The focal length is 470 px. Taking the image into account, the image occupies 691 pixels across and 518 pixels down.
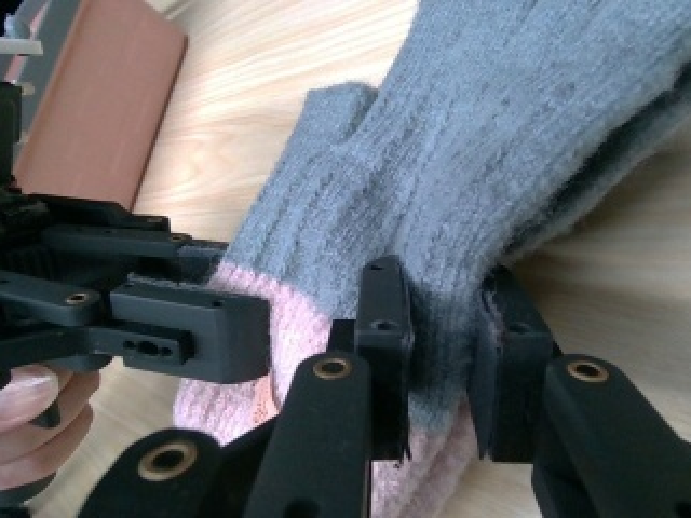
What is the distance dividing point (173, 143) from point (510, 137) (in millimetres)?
312

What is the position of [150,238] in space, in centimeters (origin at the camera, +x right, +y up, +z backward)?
(-6.4, 0.7, -16.2)

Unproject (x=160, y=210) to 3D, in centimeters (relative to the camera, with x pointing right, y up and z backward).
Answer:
(-12.4, 3.3, -32.9)

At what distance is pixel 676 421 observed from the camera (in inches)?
3.77

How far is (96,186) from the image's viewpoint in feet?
1.123

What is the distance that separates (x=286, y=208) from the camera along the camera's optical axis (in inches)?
4.83

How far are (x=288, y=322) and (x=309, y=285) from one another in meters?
0.010

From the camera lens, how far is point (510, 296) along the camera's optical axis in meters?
0.081

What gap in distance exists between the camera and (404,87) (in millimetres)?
122

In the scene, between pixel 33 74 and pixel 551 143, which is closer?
pixel 551 143

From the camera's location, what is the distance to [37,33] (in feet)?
1.033

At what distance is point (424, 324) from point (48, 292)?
0.099 metres

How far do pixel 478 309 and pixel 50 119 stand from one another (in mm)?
333

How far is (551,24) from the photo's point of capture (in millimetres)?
87

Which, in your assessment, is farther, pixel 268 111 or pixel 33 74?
pixel 33 74

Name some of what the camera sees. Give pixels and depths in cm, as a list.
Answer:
- grey knit (448, 314): 8.8 cm

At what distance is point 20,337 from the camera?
0.395 feet

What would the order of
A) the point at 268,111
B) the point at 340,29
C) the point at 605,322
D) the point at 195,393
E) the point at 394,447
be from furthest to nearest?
the point at 268,111, the point at 340,29, the point at 195,393, the point at 605,322, the point at 394,447
